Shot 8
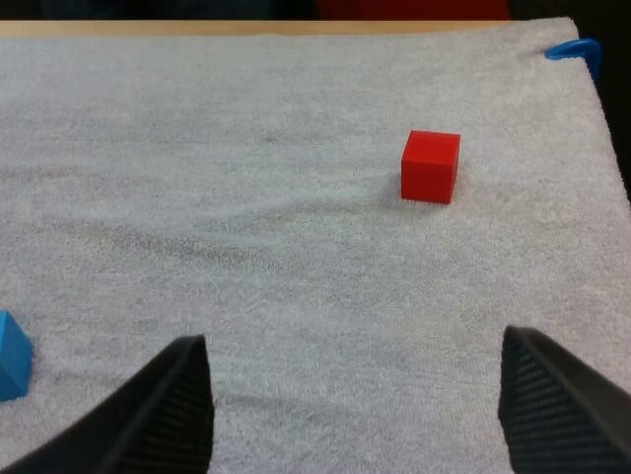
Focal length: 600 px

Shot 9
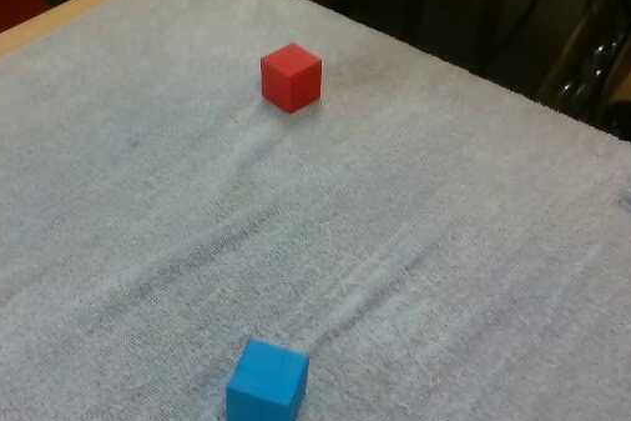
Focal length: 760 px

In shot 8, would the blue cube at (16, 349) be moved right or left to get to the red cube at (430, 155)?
Right
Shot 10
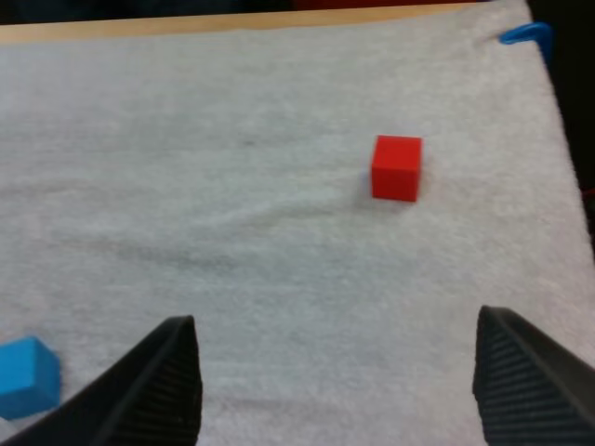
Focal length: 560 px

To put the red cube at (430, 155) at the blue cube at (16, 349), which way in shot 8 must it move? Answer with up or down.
Down
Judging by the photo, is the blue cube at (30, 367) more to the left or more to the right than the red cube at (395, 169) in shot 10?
Left
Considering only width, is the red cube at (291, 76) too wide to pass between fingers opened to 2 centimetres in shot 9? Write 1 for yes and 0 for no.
1
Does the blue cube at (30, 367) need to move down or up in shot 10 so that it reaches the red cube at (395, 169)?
Up
